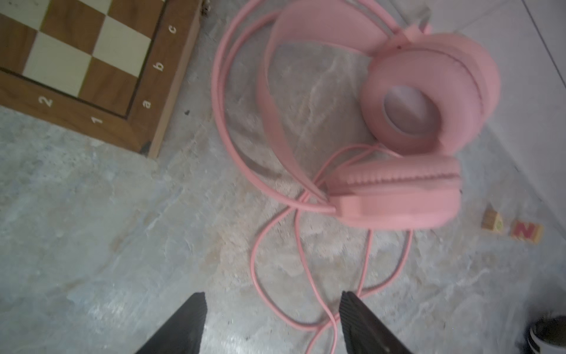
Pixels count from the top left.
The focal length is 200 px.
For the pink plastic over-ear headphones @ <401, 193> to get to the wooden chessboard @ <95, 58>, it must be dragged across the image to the left.
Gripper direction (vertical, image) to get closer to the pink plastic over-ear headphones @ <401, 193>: up.
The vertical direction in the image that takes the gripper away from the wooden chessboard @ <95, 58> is down.
